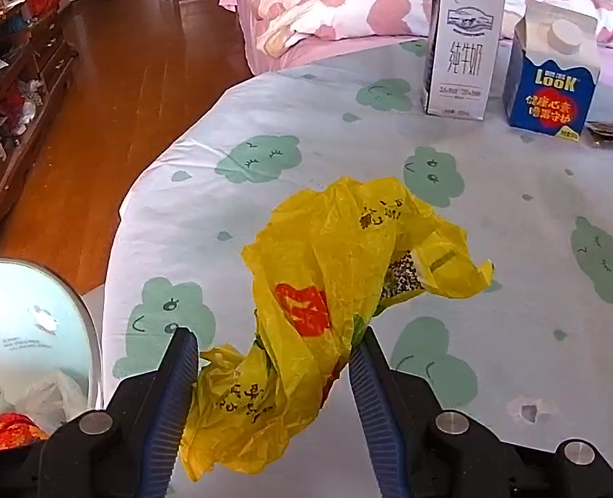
Query: Need the farther of the round table at (x=525, y=405) and the blue LOOK carton at (x=550, y=73) from the camera.
Result: the blue LOOK carton
Query: Can you tell if the white milk carton at (x=463, y=45) is more than 0.5 m away from the camera? Reply YES or NO.
Result: NO
Query: Depth of the crumpled yellow plastic bag at (x=330, y=304) from the viewer?
Result: roughly 0.110 m
Query: does the point at (x=575, y=447) exceed 0.033 m in distance from the camera
Reply YES or NO.
Result: YES
Query: Between the point at (x=303, y=350) and the point at (x=43, y=346), how much farther out is the latter?
Result: roughly 0.204 m
Query: Say which is nearer to the lens: the point at (x=157, y=32) or the point at (x=127, y=485).
Result: the point at (x=127, y=485)
Query: Depth of the point at (x=368, y=367) from the viewer?
Result: roughly 0.101 m
Query: If I'm looking through this camera, how far away is the point at (x=196, y=416)?
Result: roughly 0.104 m
